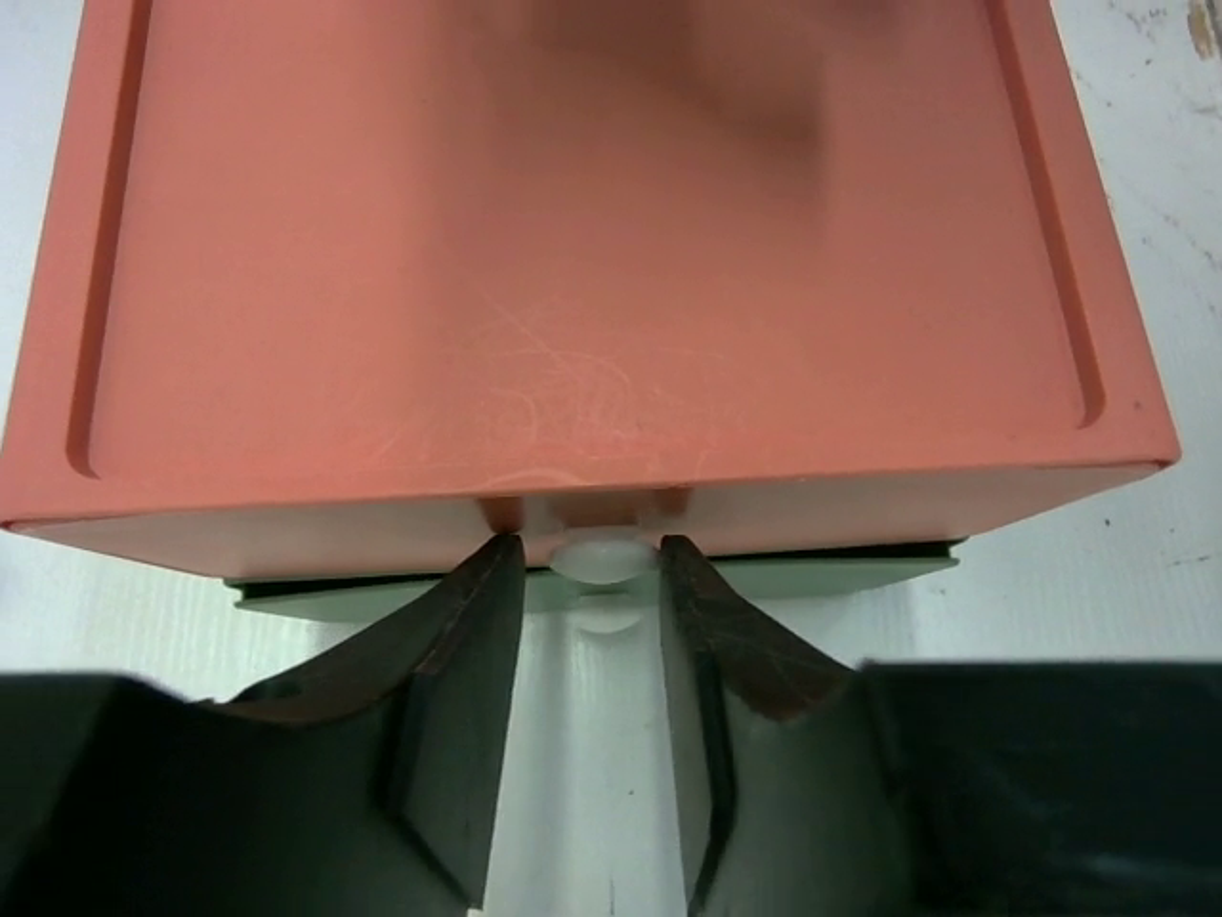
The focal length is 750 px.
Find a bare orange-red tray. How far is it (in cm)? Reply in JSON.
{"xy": [745, 276], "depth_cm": 12.2}
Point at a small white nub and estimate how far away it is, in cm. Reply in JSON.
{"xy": [600, 554], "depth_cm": 14.9}
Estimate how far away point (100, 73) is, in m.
0.125
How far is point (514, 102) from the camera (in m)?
0.129
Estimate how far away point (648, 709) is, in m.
0.237
